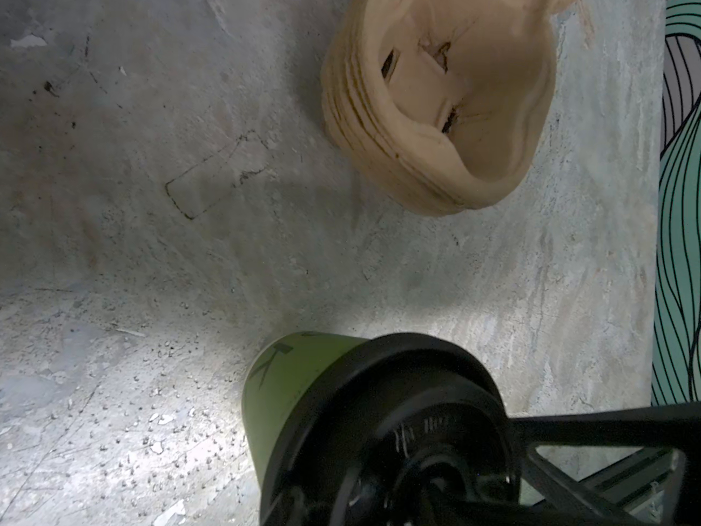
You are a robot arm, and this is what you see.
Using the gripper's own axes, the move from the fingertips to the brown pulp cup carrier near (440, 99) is 44 millimeters right, 85 millimeters up and 164 millimeters forward.
